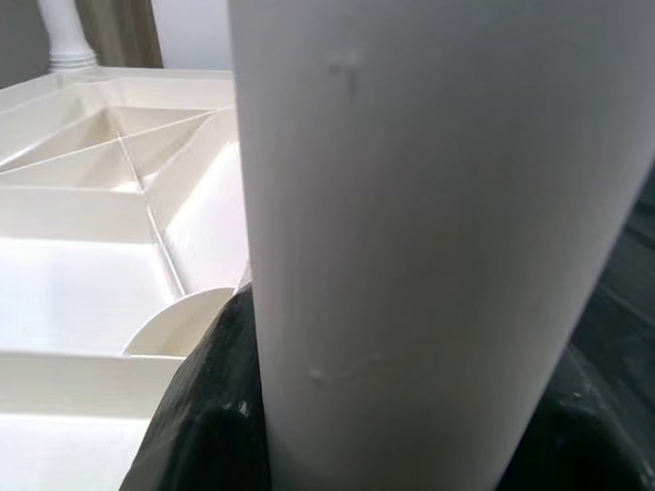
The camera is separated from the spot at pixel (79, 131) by 13.9 inches.
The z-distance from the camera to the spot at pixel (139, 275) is 8.0 inches.
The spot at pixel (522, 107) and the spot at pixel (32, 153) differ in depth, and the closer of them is the spot at pixel (522, 107).
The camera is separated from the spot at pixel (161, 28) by 20.2 inches.
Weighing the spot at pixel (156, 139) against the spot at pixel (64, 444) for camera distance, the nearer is the spot at pixel (64, 444).
